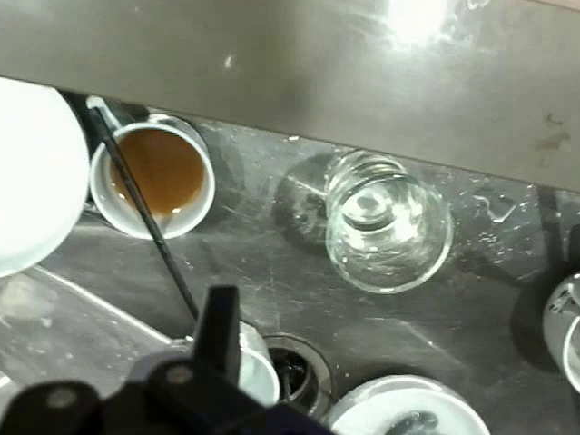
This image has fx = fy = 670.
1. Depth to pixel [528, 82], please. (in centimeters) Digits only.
36.3
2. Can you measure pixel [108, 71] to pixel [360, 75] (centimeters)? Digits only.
13.1
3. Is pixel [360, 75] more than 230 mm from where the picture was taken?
yes
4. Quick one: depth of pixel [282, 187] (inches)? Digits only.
22.3
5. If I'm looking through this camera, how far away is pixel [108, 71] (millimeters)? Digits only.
348
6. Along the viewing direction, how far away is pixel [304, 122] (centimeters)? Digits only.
36.2
